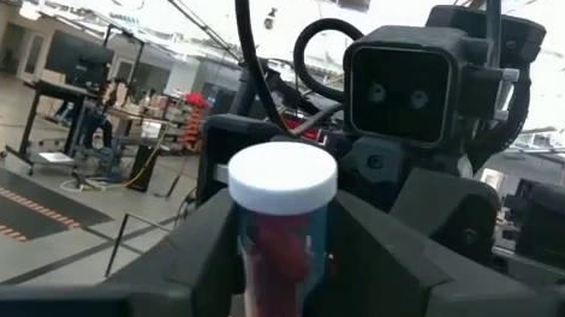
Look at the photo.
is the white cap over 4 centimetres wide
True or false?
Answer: false
